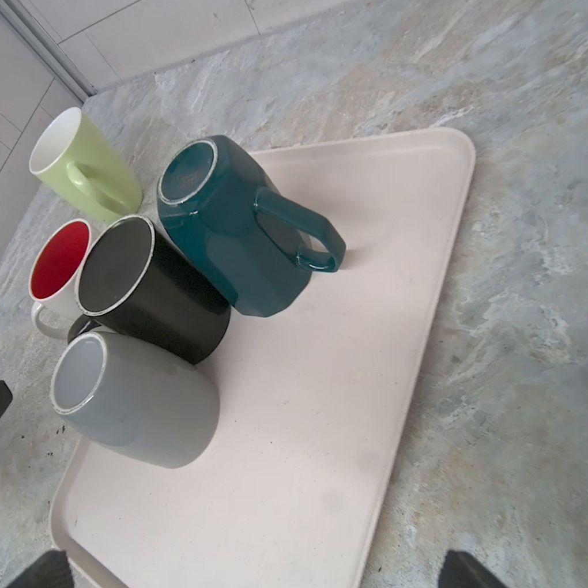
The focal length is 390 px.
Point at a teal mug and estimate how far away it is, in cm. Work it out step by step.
Pixel: (233, 231)
Edge pixels: (177, 154), (304, 289)
Apparent size = √((304 − 177)² + (289 − 154)²) = 185 px
Actual size ≈ 13.1 cm
Depth = focal length × actual size ÷ apparent size = 390 × 13.1 ÷ 185 = 27.6 cm
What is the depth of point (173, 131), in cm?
53.1
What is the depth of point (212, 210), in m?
0.243
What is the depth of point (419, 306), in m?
0.264
